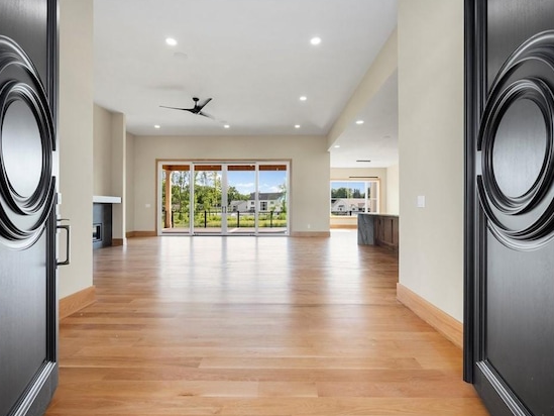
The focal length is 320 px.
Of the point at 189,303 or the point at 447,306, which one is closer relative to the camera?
the point at 447,306

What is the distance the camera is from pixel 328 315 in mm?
2603

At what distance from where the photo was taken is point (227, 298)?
3.10 meters

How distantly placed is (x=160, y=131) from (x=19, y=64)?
933 cm

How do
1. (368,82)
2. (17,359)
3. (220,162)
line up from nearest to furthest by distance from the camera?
(17,359) < (368,82) < (220,162)

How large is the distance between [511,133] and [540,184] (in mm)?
299

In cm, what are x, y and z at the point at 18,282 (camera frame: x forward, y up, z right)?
(117, -27, -94)

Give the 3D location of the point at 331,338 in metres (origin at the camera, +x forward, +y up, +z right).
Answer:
(2.14, -0.87, 0.36)

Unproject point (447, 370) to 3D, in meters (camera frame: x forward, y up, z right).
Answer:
(1.73, -0.87, 0.92)

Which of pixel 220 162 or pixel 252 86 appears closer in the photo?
pixel 252 86

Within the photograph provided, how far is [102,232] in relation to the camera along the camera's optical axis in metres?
7.42

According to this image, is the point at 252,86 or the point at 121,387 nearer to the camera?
the point at 121,387

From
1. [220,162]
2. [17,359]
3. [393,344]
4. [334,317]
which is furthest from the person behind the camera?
[220,162]

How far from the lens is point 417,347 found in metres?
2.00

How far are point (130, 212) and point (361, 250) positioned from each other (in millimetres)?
7294

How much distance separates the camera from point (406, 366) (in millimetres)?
1773

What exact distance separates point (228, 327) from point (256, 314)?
0.35 metres

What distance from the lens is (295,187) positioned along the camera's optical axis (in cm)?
1041

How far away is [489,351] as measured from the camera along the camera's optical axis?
4.65 feet

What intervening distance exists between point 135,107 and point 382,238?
650 cm

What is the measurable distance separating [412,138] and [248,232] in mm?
8402

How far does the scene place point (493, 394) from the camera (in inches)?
52.2

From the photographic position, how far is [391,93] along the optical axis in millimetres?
5109
